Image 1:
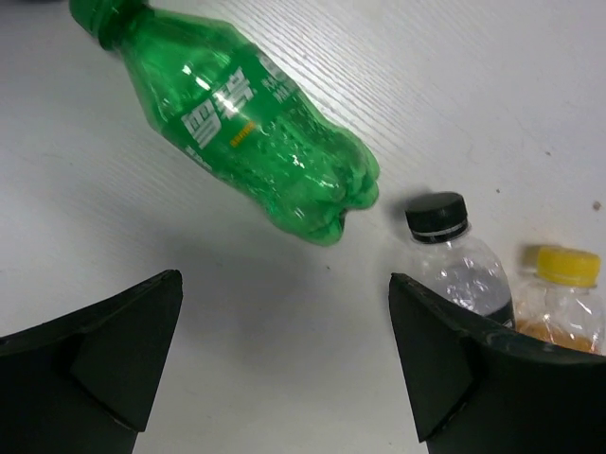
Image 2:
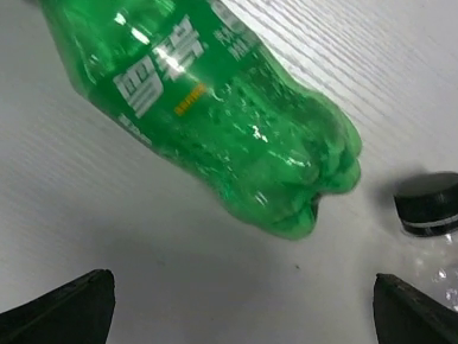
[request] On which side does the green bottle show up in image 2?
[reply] left
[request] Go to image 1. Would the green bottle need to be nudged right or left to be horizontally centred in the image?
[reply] right
